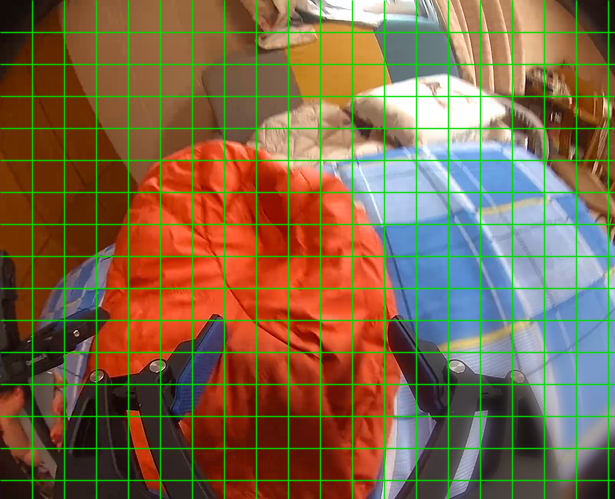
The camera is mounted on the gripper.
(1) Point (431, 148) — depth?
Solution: 356mm
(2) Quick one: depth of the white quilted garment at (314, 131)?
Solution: 710mm
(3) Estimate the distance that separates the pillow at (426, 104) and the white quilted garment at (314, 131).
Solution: 371mm
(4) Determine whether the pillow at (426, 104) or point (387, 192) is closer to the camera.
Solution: Point (387, 192)
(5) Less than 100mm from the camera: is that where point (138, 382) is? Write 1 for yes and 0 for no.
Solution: 1
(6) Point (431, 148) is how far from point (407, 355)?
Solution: 406mm
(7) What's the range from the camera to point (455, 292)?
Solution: 192mm
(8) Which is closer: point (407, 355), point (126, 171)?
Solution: Point (407, 355)
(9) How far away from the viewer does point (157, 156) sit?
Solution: 1217mm
